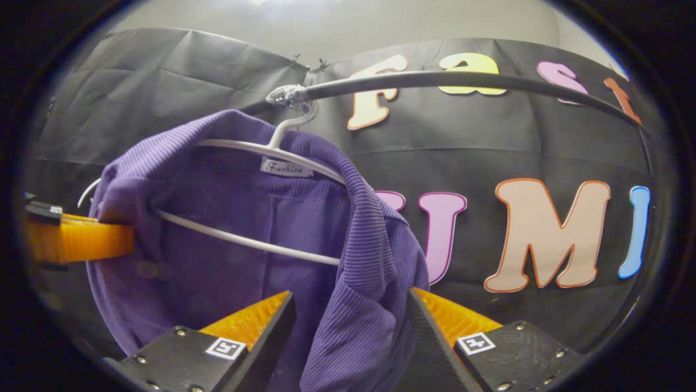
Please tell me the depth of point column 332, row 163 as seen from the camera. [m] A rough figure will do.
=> 0.20 metres
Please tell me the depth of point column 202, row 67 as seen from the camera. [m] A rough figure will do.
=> 0.58 metres
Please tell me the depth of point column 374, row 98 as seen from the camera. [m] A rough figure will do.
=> 0.71 metres
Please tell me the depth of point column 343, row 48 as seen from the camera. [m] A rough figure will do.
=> 0.94 metres
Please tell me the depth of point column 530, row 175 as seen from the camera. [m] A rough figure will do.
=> 0.36 metres
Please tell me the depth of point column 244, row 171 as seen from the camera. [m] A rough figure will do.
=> 0.18 metres
